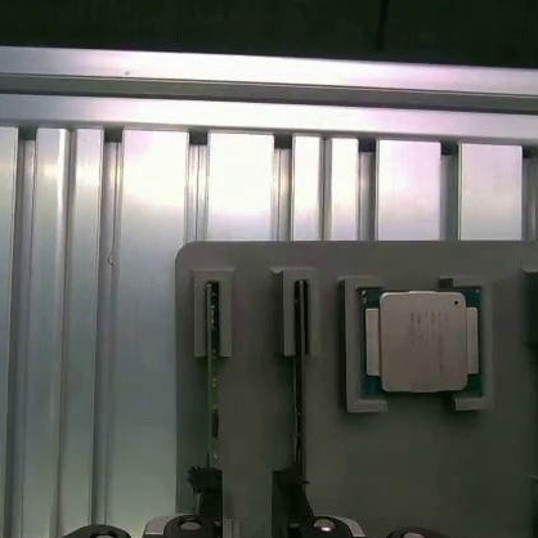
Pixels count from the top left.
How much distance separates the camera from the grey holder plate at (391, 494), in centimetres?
22.6 centimetres
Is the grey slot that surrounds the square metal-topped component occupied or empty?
The slot is occupied, as the component is seated in it.
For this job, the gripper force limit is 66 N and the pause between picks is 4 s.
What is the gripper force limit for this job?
66 N.
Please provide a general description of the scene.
A grey plate with several raised holders rests on a ridged, silvery metal surface. Two thin boards stand on edge in narrow slots, and a square component with a metal top sits in a wider holder to their right. Dark gripper parts are visible along the bottom edge, and the background at the top is dark.
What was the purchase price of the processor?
The purchase price of the processor cannot be determined from the photo.
